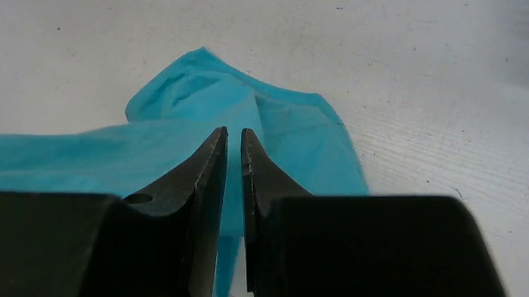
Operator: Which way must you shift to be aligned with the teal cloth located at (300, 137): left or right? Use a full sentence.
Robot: Relative to my fingers, the teal cloth located at (300, 137) is on my right.
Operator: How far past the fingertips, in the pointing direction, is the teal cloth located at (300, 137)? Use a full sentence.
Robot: The forward offset of the teal cloth located at (300, 137) from the gripper's fingertips along the tool axis is 11.8 centimeters.
